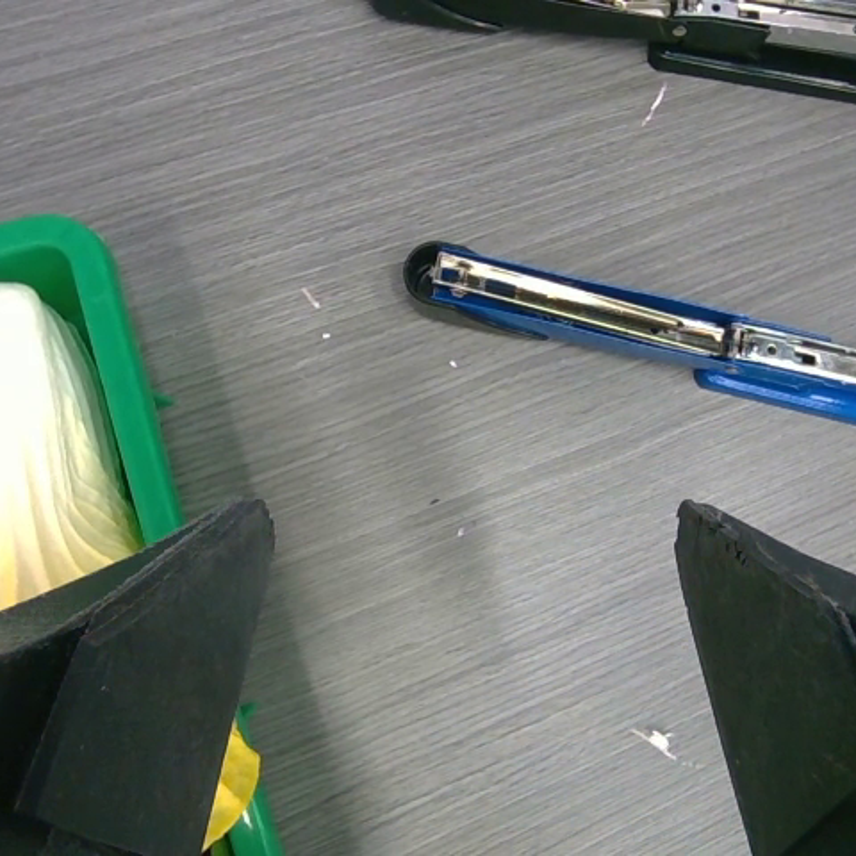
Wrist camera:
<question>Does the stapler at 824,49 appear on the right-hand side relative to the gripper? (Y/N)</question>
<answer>Y</answer>
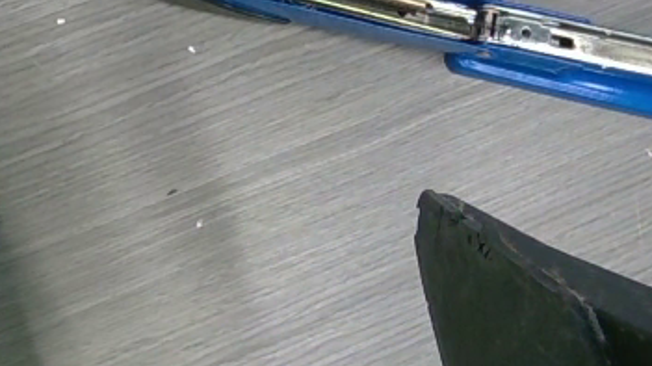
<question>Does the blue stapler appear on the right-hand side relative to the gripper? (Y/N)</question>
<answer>Y</answer>
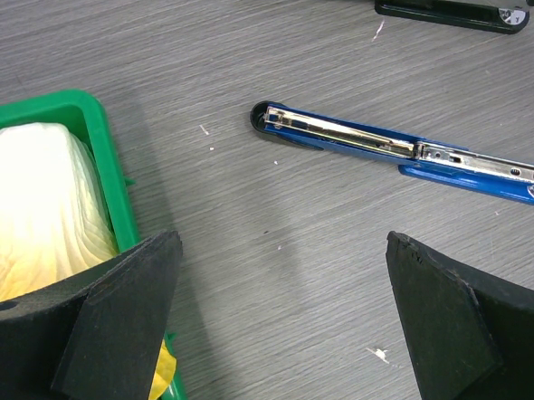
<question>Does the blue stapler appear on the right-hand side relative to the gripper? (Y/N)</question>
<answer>Y</answer>
